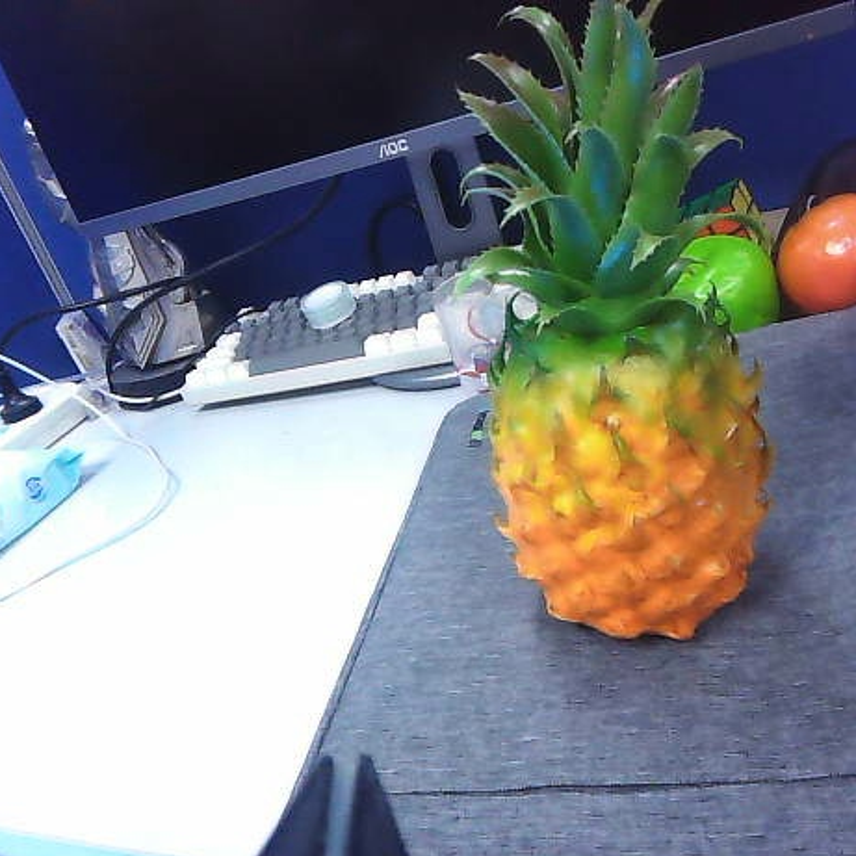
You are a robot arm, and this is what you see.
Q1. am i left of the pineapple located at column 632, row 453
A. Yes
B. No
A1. A

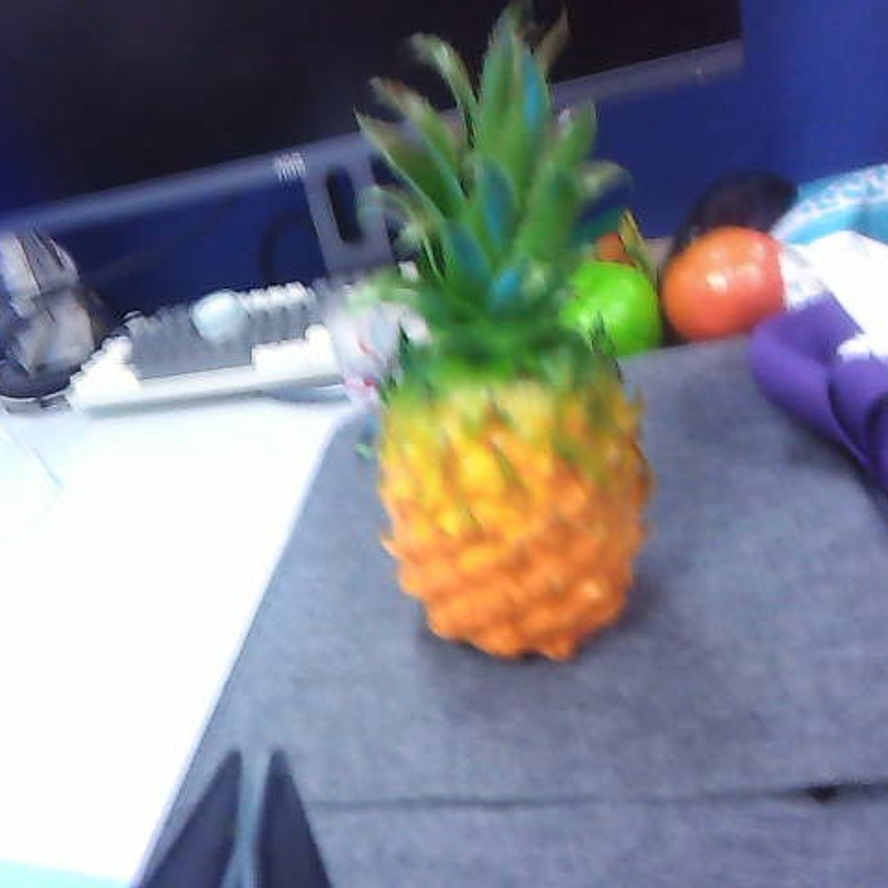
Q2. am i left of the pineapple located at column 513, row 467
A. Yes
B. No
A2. A

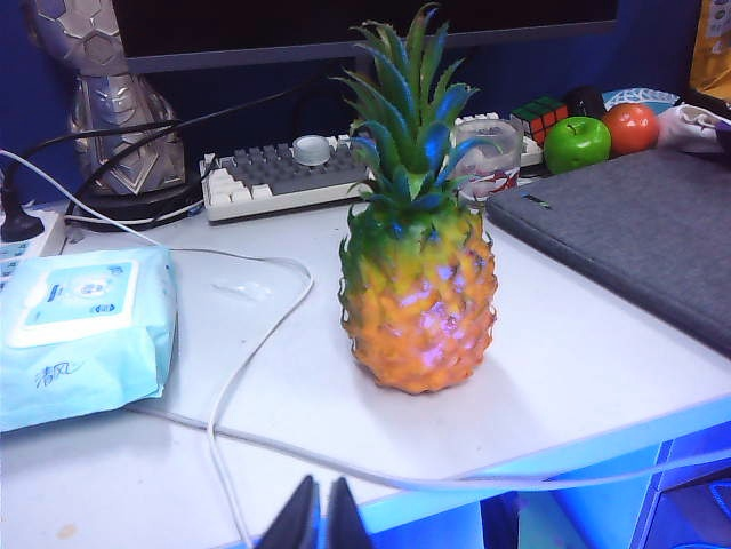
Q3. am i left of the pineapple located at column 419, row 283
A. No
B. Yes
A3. B

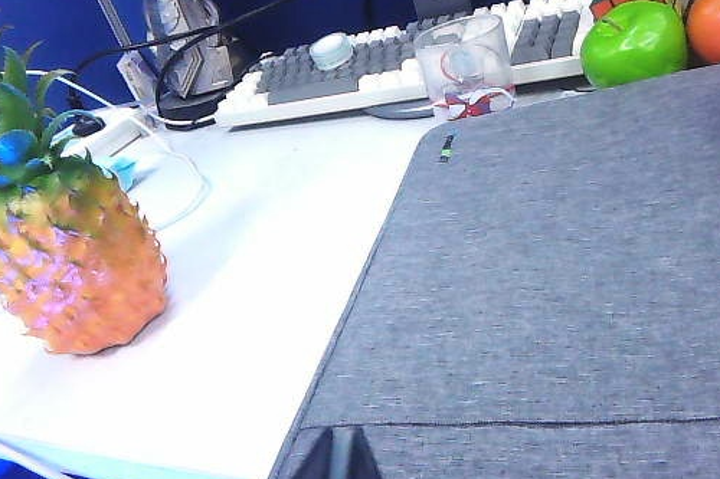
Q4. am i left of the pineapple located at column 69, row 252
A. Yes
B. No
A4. B

